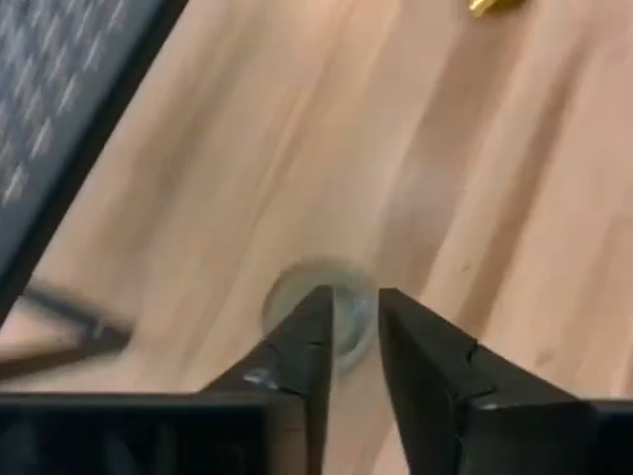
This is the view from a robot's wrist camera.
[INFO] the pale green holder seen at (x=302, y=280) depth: 27 cm
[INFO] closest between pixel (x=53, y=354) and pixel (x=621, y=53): Pixel (x=53, y=354)
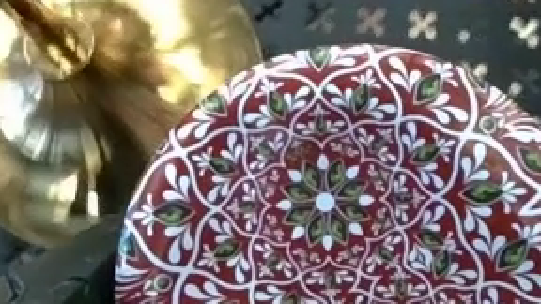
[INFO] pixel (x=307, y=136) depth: 8 cm
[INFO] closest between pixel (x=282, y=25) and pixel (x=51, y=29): Pixel (x=51, y=29)
